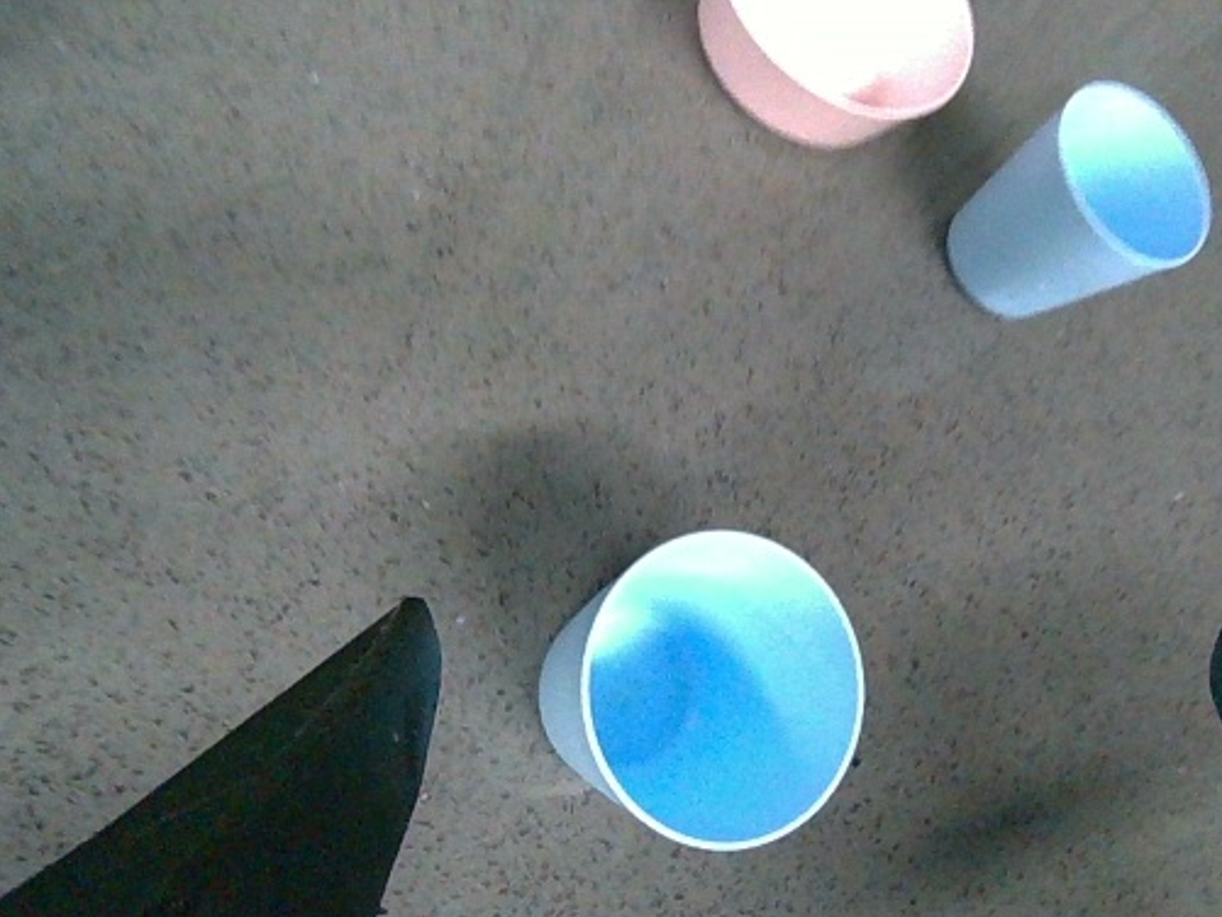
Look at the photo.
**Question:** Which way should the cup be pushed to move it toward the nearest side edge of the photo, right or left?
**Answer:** right

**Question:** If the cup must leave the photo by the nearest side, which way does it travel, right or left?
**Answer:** right

